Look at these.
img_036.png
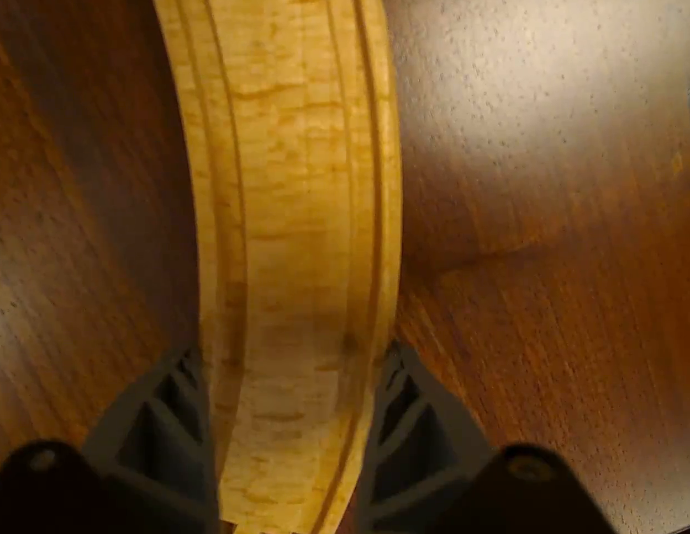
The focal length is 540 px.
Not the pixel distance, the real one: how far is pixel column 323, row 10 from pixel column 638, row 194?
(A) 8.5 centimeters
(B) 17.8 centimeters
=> A
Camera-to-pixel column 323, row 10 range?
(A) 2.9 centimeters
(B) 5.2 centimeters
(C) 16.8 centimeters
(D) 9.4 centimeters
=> D
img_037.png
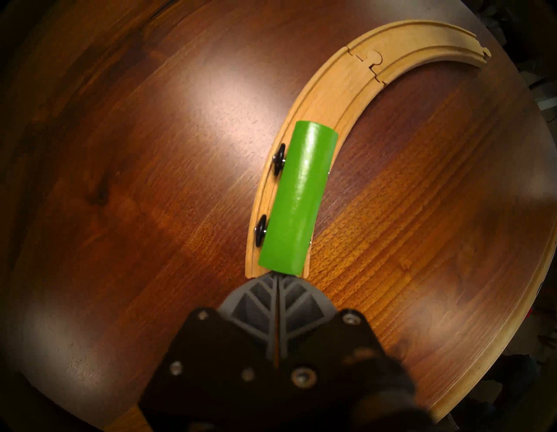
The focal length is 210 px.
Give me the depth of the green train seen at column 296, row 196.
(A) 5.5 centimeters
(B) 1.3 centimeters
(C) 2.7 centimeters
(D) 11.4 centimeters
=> D
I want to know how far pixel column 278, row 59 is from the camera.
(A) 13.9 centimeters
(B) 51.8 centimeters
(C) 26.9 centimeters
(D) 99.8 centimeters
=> A
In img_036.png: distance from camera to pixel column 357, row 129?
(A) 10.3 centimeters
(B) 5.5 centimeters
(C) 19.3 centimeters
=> A
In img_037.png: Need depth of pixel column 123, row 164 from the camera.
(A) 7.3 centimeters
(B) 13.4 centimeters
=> B
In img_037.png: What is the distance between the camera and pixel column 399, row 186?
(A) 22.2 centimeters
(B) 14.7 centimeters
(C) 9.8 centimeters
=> B
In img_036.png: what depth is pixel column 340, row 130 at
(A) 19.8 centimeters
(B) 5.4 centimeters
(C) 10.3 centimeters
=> C
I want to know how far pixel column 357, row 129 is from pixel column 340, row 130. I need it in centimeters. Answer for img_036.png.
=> 0.3 centimeters
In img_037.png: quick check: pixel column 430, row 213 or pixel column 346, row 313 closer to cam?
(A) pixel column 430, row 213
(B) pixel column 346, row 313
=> B
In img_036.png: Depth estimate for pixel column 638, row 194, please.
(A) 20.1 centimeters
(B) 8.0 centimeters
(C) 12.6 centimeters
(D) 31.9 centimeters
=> C
